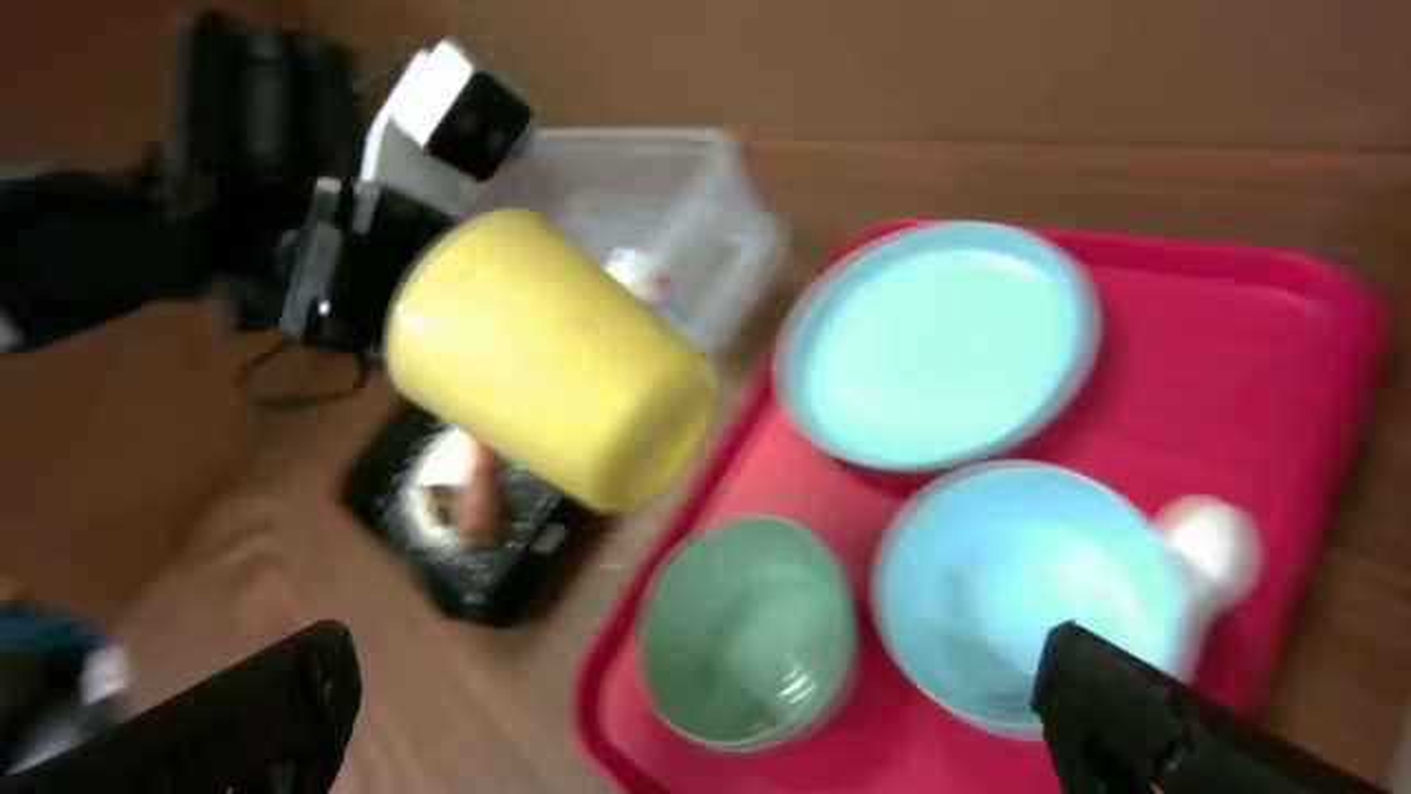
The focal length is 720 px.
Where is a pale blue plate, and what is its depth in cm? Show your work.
Pixel: (938, 340)
Endpoints: (781, 398), (1092, 294)
Size in the image = √((1092 - 781)² + (398 - 294)²) = 328 px
Actual size ≈ 19.1 cm
Distance from the camera = focal length · actual size / size in the image = 720 · 19.1 / 328 = 41.9 cm
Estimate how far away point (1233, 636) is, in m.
0.294
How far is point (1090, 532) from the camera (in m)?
0.327
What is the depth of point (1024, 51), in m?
0.455
